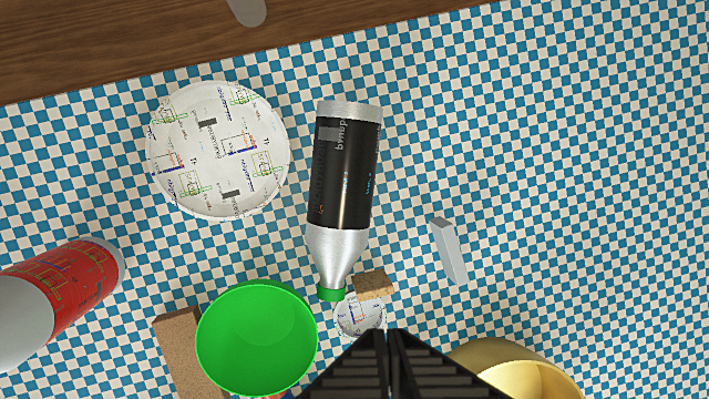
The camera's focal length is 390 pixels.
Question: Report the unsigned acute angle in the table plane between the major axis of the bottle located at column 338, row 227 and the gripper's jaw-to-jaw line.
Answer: 83°

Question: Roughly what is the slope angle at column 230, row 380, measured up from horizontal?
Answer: 82°

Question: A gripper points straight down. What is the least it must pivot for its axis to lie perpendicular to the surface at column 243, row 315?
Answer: 0°

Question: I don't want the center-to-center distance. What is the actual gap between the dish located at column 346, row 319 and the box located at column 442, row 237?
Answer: 7.9 centimetres

